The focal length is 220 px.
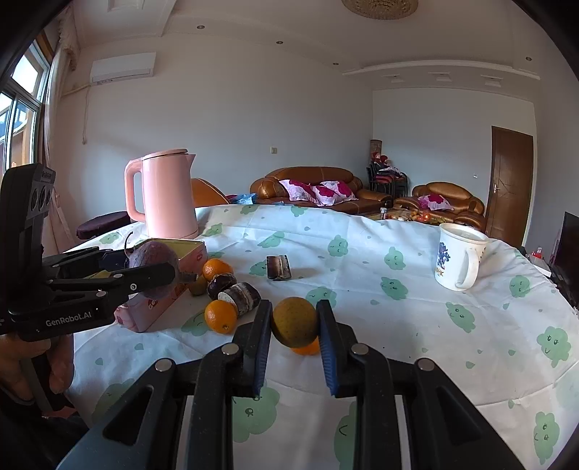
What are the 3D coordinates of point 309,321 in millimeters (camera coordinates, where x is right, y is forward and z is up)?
(8, 101, -34)

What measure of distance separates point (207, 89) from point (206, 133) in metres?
0.611

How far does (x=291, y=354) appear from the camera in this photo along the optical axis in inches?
8.06

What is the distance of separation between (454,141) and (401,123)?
3.907 feet

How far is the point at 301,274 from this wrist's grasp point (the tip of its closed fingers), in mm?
233

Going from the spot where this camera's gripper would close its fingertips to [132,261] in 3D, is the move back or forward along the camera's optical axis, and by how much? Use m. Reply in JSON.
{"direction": "forward", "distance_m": 0.021}

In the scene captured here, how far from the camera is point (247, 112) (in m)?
2.512

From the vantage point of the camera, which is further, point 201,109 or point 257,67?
point 257,67

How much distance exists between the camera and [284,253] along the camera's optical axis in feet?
1.448

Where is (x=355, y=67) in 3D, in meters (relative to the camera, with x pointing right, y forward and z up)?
(1.138, 2.905, 3.288)

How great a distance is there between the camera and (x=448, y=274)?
11.89 inches

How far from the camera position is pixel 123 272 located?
0.399 ft

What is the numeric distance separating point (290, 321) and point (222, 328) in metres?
0.150

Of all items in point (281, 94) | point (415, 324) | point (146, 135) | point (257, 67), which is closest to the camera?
point (415, 324)

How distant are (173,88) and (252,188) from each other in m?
1.720

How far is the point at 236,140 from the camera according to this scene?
256.3 cm

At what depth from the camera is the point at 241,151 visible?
2655 mm

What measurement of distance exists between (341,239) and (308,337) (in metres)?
0.391

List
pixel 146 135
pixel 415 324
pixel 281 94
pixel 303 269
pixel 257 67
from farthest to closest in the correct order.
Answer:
pixel 281 94
pixel 257 67
pixel 146 135
pixel 303 269
pixel 415 324

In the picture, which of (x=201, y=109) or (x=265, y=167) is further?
(x=265, y=167)

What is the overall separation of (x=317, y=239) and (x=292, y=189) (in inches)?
87.45

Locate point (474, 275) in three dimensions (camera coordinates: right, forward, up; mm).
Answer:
(270, 245, -39)

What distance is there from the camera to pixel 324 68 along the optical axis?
9.646 ft

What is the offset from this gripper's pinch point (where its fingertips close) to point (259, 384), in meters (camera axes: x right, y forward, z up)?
(-0.012, -0.063, -0.010)

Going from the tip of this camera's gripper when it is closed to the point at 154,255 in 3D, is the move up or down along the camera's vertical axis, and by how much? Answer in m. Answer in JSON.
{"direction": "up", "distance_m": 0.031}

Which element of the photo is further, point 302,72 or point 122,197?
point 302,72

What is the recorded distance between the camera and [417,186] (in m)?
3.492
